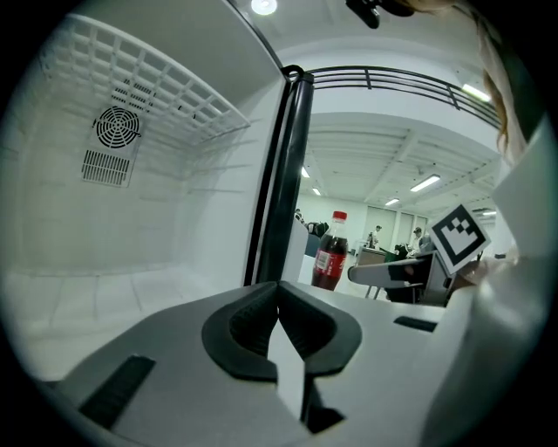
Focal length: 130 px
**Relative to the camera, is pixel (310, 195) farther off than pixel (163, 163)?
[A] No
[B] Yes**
B

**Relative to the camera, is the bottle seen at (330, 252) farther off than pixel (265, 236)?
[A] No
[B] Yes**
B

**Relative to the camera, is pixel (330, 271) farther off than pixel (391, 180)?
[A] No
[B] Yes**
A

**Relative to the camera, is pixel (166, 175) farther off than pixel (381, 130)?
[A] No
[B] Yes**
A

